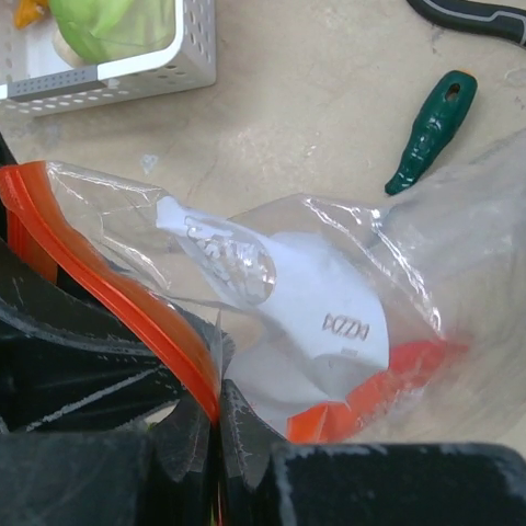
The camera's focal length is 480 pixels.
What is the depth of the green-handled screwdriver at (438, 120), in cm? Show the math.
True span ≈ 8.4 cm
Opposite edges: (394, 194), (466, 74)
Apparent span = sqrt((466 - 394)^2 + (194 - 74)^2) = 140 px
Depth = focal length * true span / apparent span = 480 * 8.4 / 140 = 28.8 cm
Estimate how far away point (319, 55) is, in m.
0.350
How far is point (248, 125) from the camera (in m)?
0.371
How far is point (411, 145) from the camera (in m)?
0.311
